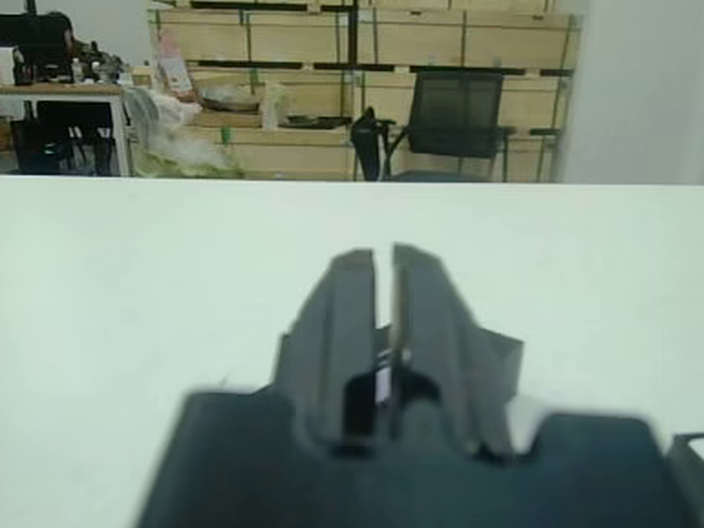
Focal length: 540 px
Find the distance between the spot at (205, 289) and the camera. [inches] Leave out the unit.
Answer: 13.7
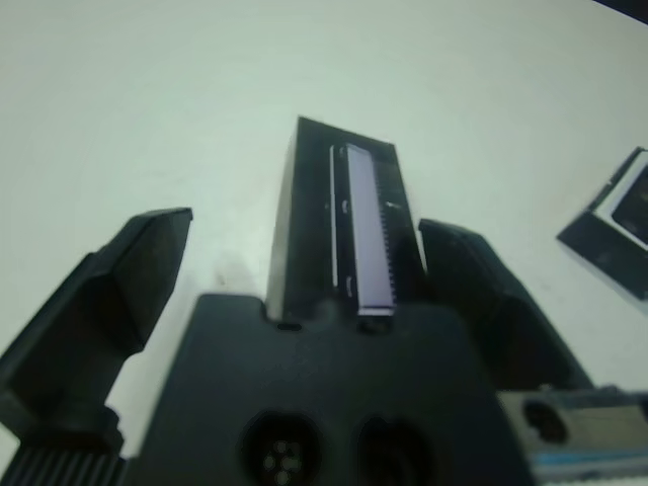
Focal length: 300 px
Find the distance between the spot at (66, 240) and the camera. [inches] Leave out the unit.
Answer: 5.5
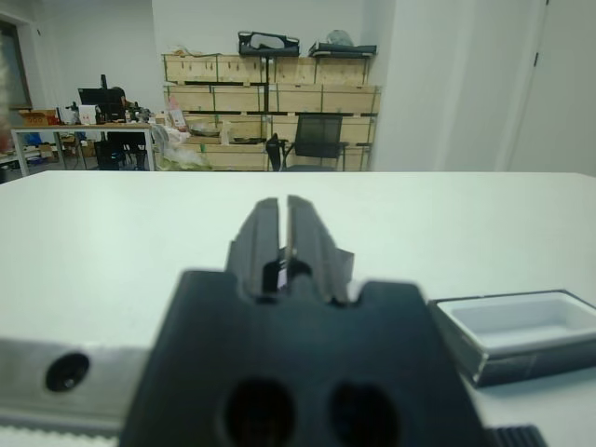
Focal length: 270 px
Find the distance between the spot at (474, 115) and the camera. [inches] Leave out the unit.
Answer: 93.7
